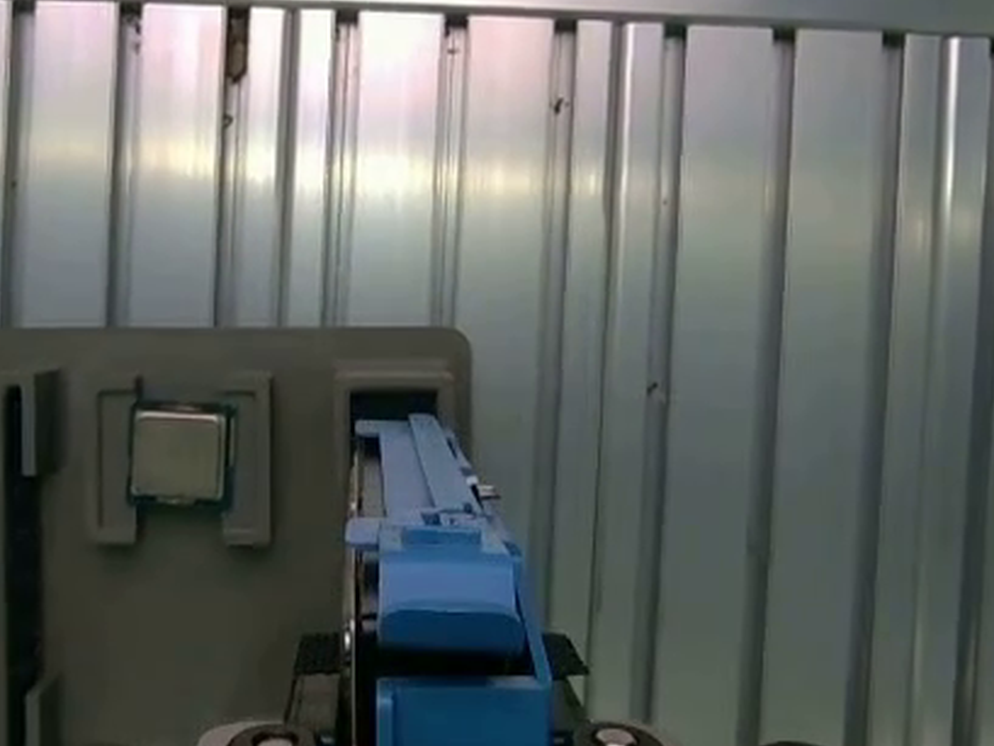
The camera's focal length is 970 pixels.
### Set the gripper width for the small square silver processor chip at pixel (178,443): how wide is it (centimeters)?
3.3 centimeters wide.

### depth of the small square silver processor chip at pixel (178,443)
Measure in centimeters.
Roughly 33.3 centimeters from the viewpoint.

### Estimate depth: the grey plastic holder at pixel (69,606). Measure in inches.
About 13.7 inches from the camera.

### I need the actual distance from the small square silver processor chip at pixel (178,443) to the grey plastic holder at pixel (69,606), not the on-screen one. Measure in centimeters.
That's roughly 7.6 centimeters.

